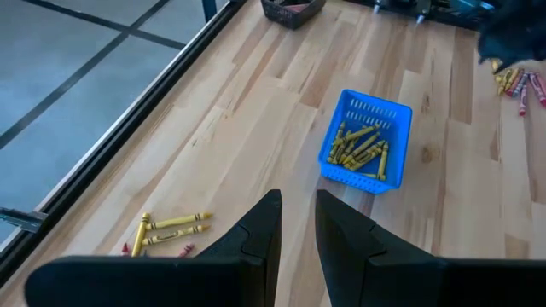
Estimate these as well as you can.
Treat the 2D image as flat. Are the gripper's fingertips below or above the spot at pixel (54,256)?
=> The gripper's fingertips appear above the spot at pixel (54,256) in the 2D image.
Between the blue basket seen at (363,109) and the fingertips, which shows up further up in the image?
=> In the image, the blue basket seen at (363,109) appears further up.
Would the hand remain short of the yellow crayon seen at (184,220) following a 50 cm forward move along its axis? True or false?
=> false
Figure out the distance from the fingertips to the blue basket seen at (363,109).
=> It's 39.4 cm.
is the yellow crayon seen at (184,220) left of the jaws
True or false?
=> true
